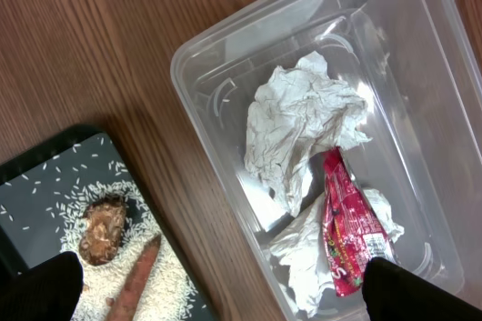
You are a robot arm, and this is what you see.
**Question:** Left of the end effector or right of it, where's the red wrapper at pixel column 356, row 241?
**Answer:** right

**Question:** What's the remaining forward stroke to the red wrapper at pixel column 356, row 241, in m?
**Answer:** 0.142 metres

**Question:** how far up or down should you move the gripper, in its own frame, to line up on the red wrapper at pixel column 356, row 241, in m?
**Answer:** down by 0.111 metres

